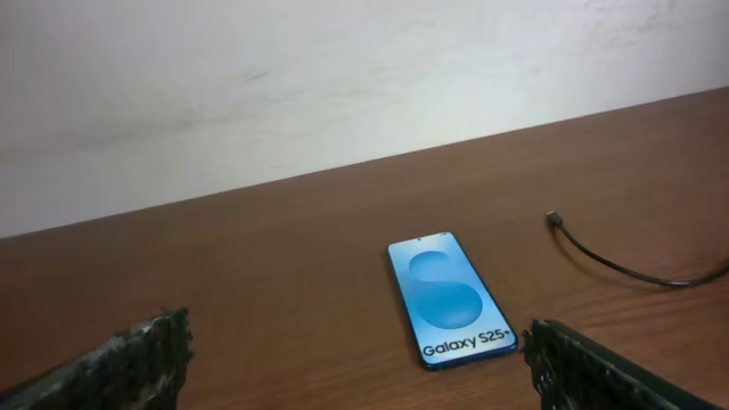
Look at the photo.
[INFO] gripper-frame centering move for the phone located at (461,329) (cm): right: 7.8 and down: 14.7
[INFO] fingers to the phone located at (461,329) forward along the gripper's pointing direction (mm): 151
